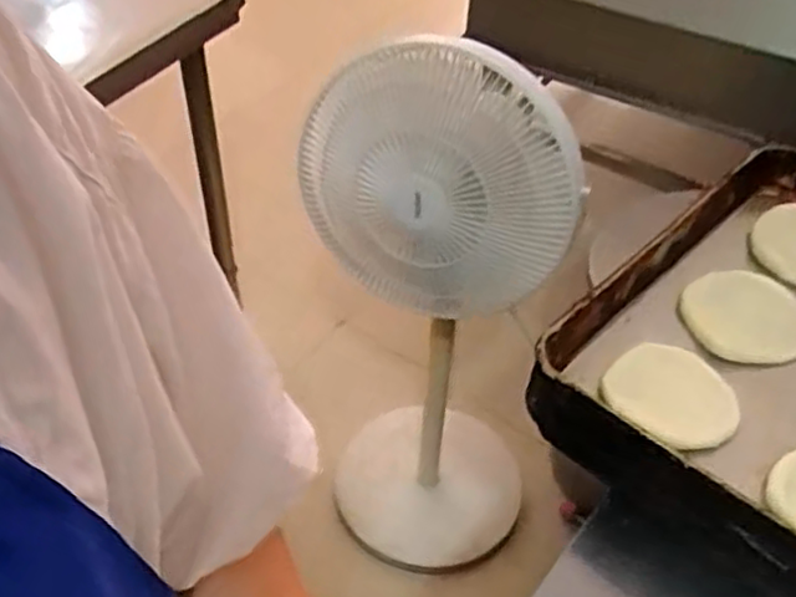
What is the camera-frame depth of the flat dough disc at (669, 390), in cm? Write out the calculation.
Edges: (616, 359), (733, 436)
True span parallel to the image plane: about 11.4 cm
Apparent span = sqrt((733 - 616)^2 + (436 - 359)^2) = 140 px
Focal length: about 800 px
Distance = focal length * true span / apparent span = 800 * 11.4 / 140 = 65.1 cm
